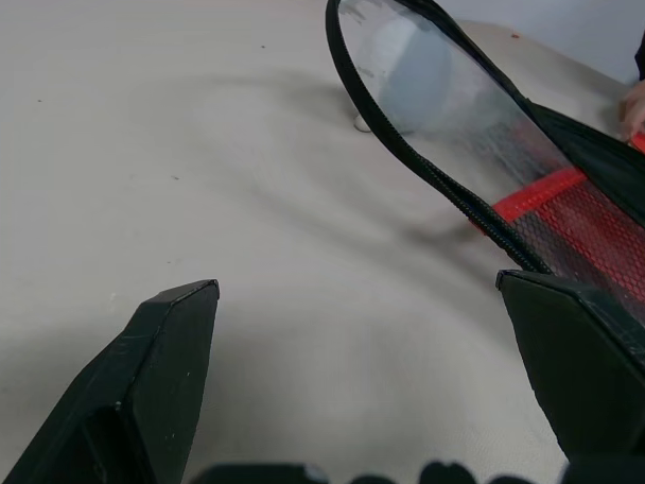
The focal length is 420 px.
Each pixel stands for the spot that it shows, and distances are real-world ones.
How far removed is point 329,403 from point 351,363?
0.017 m

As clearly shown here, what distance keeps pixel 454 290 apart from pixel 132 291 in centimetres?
12.9

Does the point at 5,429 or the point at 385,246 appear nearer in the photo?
the point at 5,429

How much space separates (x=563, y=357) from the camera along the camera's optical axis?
77 mm

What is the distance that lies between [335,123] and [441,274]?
12.6 cm

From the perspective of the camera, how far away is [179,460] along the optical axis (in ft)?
0.236

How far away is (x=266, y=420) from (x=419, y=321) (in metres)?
0.072

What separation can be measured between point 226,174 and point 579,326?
0.532 feet

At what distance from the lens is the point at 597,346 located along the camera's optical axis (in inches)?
2.64

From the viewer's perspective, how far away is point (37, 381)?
0.111 metres

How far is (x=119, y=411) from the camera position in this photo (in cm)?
5.7

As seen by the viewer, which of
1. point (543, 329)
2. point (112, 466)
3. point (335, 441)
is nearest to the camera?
point (112, 466)

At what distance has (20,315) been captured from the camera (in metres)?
0.123

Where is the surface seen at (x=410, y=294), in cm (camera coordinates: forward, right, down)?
(17.2, 3.6, 2.2)

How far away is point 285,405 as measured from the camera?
0.404 ft

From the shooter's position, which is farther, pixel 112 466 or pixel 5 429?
pixel 5 429

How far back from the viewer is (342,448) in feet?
0.390

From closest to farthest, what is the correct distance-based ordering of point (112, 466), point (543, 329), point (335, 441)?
1. point (112, 466)
2. point (543, 329)
3. point (335, 441)

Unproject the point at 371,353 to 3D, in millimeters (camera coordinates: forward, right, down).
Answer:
(145, 17, 39)

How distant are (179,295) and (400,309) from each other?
0.334ft

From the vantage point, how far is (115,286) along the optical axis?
0.138m

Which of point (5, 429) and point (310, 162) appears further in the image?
point (310, 162)

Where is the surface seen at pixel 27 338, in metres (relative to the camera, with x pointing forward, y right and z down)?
(0.119, -0.085, 0.028)
